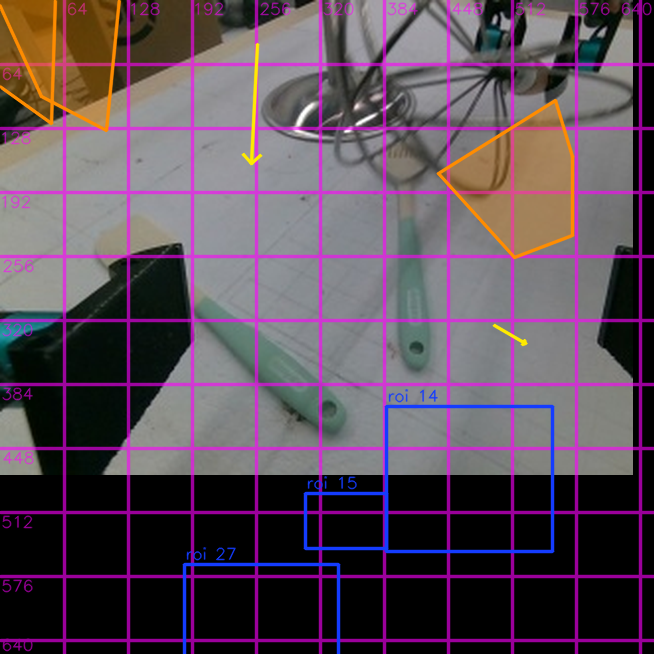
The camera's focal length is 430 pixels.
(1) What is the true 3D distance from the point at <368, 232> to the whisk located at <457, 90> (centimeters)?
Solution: roughly 23.0 cm
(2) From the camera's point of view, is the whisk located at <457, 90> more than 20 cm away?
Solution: yes
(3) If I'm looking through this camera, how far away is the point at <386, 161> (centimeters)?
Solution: roughly 33.0 cm
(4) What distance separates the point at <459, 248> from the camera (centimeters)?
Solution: roughly 26.4 cm
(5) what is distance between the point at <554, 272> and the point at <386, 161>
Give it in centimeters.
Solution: roughly 14.6 cm
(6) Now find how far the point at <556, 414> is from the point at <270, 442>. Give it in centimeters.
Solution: roughly 12.9 cm
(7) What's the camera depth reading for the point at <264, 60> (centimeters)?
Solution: roughly 51.3 cm
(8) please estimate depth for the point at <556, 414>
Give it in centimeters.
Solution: roughly 18.4 cm
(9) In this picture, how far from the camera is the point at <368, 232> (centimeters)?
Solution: roughly 28.3 cm
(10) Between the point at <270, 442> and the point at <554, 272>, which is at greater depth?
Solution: the point at <554, 272>
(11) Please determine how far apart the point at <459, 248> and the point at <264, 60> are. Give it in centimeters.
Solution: roughly 36.3 cm
